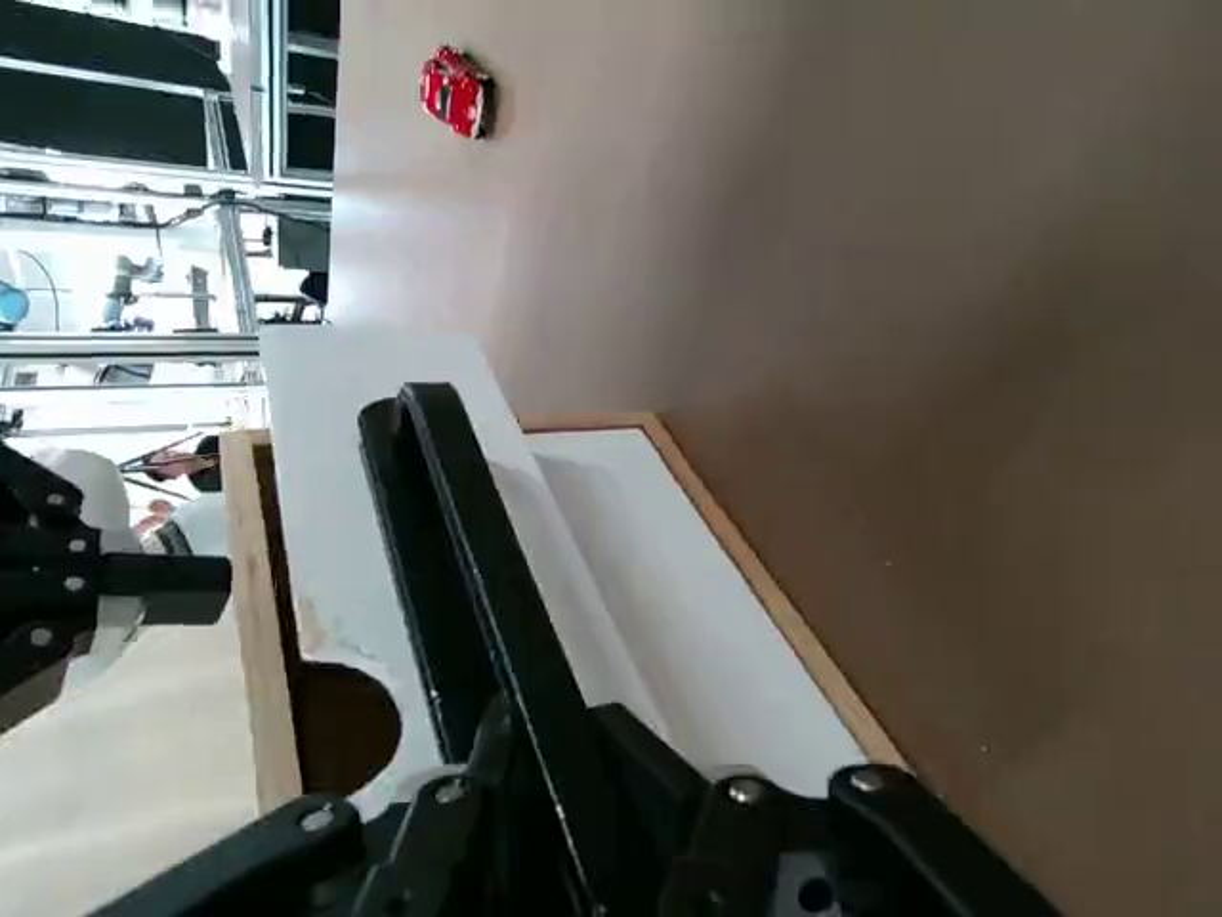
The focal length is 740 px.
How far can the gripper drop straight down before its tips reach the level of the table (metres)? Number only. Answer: 0.151
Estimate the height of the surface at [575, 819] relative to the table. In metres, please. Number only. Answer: 0.165
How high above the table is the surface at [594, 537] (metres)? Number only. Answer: 0.072
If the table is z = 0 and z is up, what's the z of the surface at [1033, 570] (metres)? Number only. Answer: 0.000
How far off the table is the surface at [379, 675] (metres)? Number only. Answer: 0.183
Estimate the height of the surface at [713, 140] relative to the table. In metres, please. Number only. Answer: 0.000
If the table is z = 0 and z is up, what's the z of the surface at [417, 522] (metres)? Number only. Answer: 0.167
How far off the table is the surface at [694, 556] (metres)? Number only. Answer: 0.031
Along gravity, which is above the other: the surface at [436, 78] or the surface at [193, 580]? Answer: surface at [193, 580]
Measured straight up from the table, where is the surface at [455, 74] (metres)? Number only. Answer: 0.023
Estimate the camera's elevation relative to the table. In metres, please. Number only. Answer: 0.213
